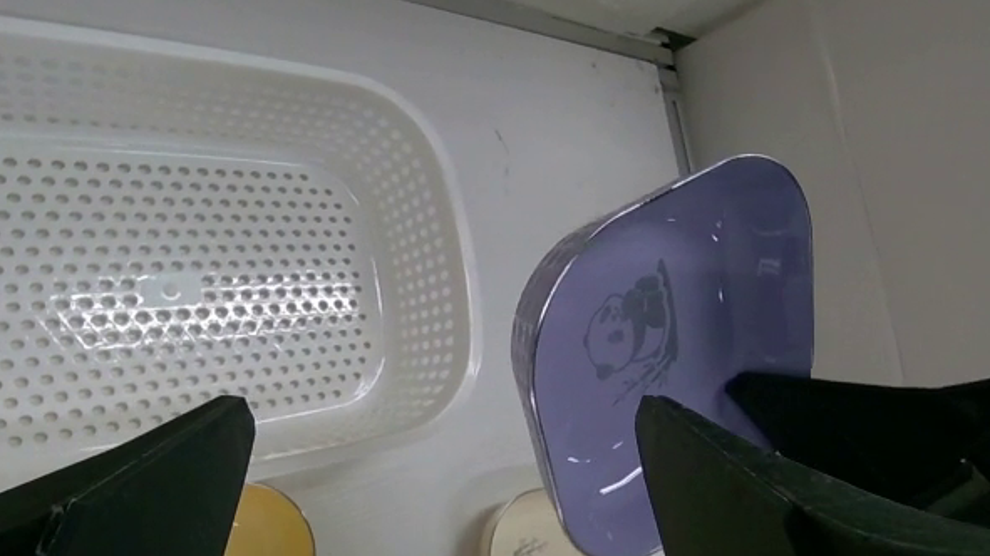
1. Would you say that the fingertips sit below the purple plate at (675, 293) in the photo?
Yes.
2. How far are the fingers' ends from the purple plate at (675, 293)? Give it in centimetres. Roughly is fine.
I estimate 16 centimetres.
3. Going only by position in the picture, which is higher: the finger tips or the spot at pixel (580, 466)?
The finger tips are higher in the picture.
